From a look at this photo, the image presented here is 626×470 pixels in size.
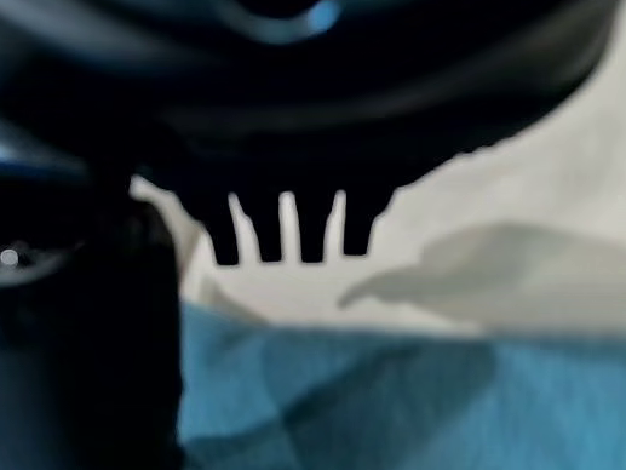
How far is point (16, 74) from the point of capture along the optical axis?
50mm

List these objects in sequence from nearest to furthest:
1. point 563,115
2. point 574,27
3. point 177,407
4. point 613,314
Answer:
1. point 574,27
2. point 177,407
3. point 613,314
4. point 563,115

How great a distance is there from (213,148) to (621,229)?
8.14 inches

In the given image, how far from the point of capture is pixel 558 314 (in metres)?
0.185

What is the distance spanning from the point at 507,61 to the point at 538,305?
178 millimetres

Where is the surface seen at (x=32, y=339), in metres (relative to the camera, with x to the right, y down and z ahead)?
(-0.047, 0.018, 0.059)

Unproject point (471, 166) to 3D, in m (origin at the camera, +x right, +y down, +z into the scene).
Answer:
(0.107, -0.046, 0.253)

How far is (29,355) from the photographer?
0.195ft

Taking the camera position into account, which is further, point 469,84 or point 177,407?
point 177,407

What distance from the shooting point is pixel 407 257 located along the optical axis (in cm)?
25.7

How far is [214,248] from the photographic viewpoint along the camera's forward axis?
106mm

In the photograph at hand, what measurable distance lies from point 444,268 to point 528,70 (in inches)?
7.60

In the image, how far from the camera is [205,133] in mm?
62

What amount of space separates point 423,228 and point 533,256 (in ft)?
0.236

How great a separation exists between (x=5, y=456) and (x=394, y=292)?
0.221 metres

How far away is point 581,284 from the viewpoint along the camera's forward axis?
0.606 feet

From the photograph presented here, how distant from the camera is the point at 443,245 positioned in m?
0.243

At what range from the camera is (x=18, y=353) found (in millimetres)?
59

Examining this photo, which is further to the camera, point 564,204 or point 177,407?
point 564,204

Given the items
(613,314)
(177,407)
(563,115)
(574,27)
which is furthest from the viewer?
(563,115)

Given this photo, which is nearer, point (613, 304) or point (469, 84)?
point (469, 84)

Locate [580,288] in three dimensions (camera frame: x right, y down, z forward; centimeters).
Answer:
(13.4, 2.7, 18.4)
